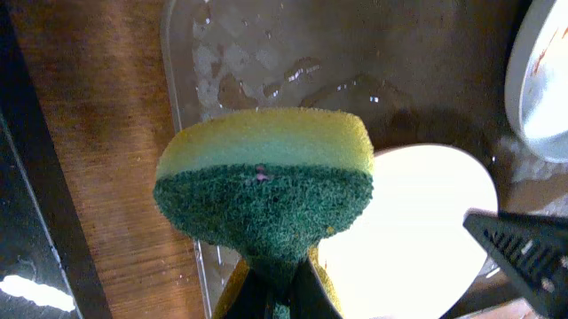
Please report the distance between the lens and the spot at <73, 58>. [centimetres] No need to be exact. 14 cm
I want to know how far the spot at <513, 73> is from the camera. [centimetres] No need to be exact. 19 cm
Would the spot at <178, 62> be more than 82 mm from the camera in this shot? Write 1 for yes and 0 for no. 1
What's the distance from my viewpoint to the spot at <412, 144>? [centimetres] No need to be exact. 21 cm
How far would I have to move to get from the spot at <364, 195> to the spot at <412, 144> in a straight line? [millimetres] 157 mm
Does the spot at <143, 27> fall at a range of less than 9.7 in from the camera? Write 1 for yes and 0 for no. 1
